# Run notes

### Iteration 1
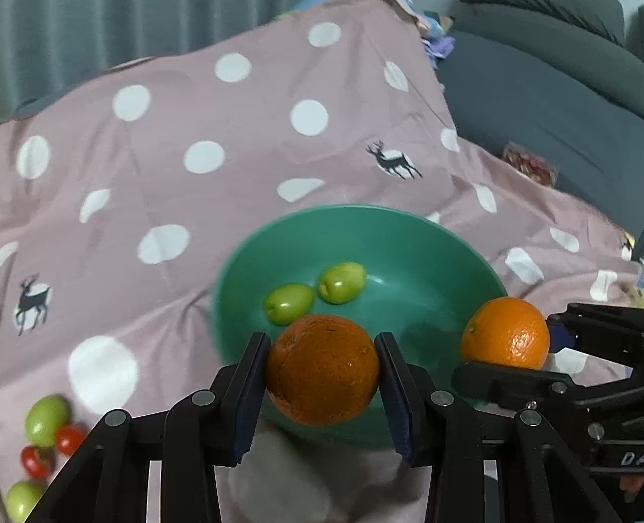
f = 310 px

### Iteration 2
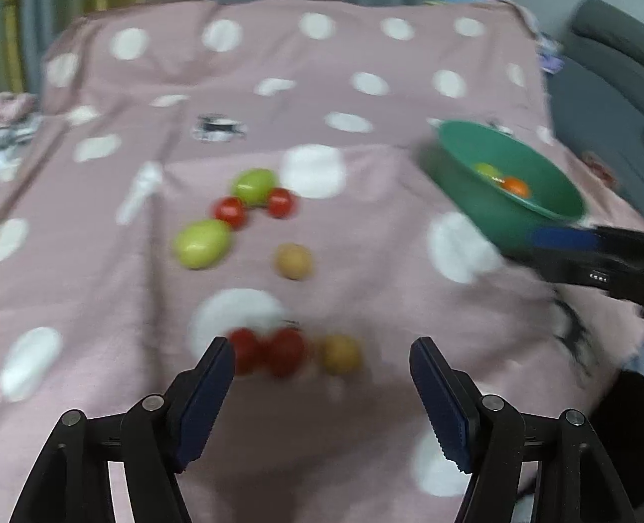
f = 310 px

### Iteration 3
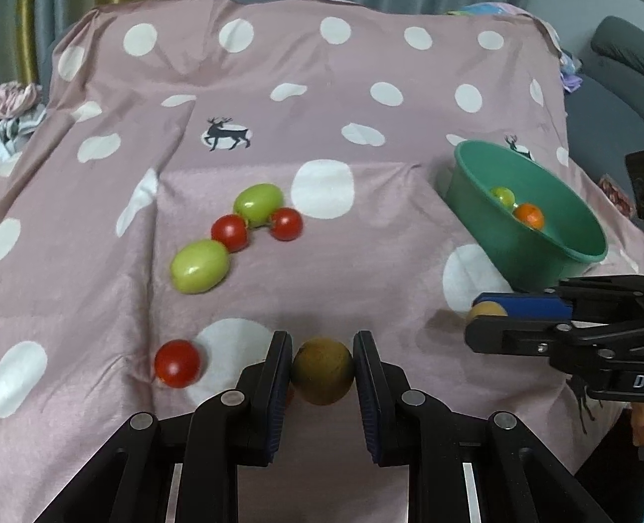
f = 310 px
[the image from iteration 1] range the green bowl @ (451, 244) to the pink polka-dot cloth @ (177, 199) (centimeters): 36
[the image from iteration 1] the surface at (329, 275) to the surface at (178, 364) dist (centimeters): 15
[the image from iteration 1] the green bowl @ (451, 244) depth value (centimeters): 25
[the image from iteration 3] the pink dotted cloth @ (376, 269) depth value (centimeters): 26
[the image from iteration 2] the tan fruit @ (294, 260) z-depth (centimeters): 23
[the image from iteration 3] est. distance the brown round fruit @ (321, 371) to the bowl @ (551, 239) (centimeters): 21
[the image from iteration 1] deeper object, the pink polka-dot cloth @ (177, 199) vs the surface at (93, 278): pink polka-dot cloth @ (177, 199)
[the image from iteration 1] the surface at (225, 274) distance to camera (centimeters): 20
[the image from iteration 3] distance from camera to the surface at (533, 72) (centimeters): 50
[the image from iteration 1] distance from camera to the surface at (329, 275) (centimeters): 27
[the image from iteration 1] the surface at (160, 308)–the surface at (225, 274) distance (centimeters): 8
